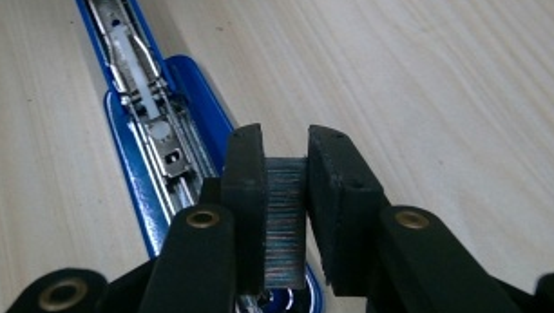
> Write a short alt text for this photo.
A robot gripper's view of an opened office tool on a light wood-grain surface.
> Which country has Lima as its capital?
Peru
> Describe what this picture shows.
Two black gripper jaws with a strip of staples between them are seen above an open blue stapler lying on a pale wood-grain surface.
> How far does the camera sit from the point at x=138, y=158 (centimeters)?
Approximately 16.5 centimetres.
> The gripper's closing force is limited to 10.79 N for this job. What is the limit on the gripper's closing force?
10.79 N
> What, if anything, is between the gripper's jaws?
A strip of staples is between the two black jaws.
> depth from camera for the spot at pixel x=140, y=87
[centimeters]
Approximately 15.8 centimetres.
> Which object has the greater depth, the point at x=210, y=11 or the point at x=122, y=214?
The point at x=210, y=11.
